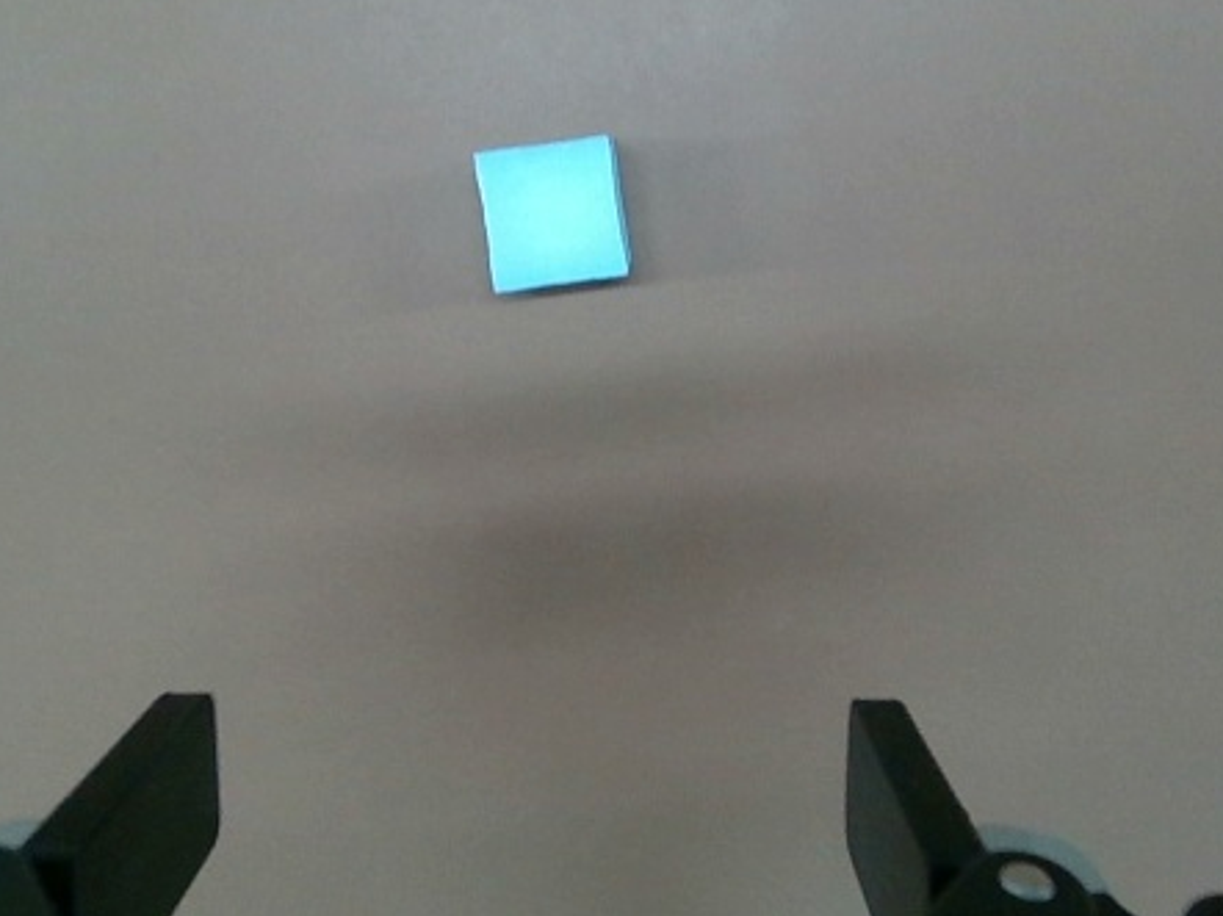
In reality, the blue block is 6.0 cm wide.
